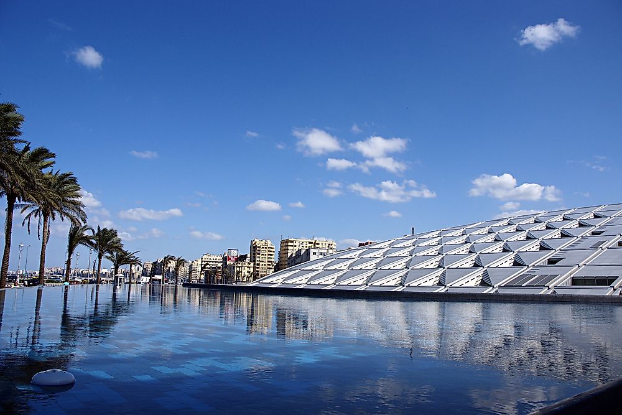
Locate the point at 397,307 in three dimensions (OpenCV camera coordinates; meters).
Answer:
(3.79, 4.37, 20.34)

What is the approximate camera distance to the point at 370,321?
45.5 feet

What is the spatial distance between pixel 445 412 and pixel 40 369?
5122mm

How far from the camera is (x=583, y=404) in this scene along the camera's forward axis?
12.6 feet

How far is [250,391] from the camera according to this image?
5340mm

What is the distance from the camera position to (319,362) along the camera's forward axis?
7234mm

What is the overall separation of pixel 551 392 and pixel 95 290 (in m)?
35.2

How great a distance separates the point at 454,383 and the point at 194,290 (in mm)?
47411

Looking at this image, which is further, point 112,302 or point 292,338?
point 112,302

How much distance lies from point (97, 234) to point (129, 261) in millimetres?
22660

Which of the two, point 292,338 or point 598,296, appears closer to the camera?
point 292,338

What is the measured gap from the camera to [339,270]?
120ft

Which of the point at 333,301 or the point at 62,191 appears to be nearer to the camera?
the point at 333,301

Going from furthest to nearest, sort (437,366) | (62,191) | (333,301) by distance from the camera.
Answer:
(62,191), (333,301), (437,366)

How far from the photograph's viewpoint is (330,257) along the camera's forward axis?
44094 millimetres

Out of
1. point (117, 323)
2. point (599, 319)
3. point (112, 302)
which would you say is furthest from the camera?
point (112, 302)

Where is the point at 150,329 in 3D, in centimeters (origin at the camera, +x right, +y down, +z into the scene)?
(-373, 284, 1085)

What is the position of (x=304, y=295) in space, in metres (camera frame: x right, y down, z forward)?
(-0.45, 6.06, 31.95)

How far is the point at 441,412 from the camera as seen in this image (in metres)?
4.64

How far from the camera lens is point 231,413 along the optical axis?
4473 mm

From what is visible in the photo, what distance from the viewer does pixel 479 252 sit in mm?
32312

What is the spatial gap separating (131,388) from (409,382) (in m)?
3.38

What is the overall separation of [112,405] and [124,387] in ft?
2.56
